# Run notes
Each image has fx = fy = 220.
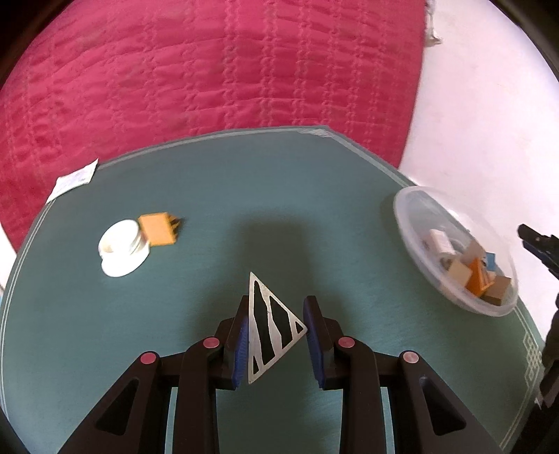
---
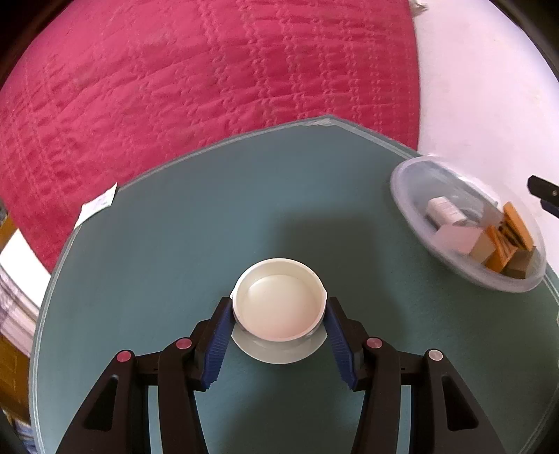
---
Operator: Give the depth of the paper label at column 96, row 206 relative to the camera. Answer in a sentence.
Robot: The paper label at column 96, row 206 lies at roughly 396 mm from the camera.
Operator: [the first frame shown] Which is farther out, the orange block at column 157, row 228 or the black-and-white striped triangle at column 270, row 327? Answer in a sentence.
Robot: Measured from the camera, the farther of the orange block at column 157, row 228 and the black-and-white striped triangle at column 270, row 327 is the orange block.
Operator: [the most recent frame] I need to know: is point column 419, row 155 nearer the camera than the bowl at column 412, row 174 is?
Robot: No
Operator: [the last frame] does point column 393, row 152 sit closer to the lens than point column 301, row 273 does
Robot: No
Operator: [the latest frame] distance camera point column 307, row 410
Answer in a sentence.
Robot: The photo places point column 307, row 410 at a depth of 109 mm.
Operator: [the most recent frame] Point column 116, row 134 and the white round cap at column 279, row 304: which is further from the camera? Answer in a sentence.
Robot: As for point column 116, row 134 and the white round cap at column 279, row 304, the farther away is point column 116, row 134.
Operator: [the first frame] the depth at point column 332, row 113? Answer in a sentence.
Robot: Point column 332, row 113 appears at a camera distance of 583 mm.
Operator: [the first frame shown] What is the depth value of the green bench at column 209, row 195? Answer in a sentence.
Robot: Measured from the camera, the green bench at column 209, row 195 is 274 mm away.
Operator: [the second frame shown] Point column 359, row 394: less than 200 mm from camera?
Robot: Yes
